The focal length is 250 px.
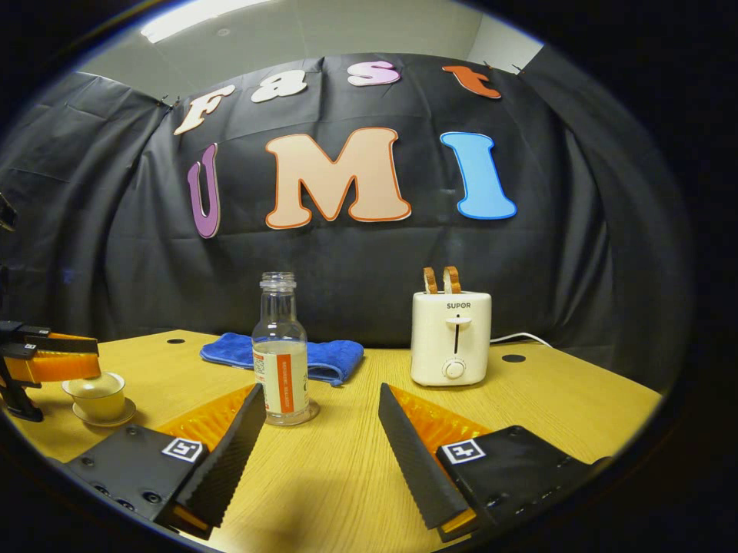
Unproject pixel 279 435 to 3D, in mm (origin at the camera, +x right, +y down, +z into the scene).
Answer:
(-90, 199, 205)

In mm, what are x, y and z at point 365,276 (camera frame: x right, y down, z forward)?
(-8, 1, 580)

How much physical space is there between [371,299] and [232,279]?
0.403 m

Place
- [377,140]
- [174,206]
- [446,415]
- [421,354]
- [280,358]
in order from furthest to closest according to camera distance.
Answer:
[174,206] > [377,140] > [421,354] > [280,358] > [446,415]

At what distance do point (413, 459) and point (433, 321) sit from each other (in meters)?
0.275

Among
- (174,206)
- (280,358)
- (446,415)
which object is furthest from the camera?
(174,206)

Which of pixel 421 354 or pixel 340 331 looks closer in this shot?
pixel 421 354

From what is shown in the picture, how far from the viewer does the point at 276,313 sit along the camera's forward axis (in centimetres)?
24.0

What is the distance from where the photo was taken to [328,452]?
0.597 feet

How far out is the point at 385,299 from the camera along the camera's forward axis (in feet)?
1.891

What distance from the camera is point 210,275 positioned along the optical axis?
2.100 ft

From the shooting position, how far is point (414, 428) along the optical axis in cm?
9.3

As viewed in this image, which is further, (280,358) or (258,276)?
(258,276)

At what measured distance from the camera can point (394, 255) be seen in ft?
1.867

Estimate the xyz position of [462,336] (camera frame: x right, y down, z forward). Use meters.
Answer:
(0.136, 0.095, 0.326)

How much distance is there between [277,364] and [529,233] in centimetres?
62.2

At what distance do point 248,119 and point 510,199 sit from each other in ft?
2.948

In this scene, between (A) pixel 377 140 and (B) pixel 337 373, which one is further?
(A) pixel 377 140

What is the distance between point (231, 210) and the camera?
62.7 cm

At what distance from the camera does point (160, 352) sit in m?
0.420

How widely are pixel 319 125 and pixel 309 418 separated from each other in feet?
2.621

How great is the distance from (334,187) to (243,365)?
1.686 feet

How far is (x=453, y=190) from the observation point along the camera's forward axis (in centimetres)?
54.6
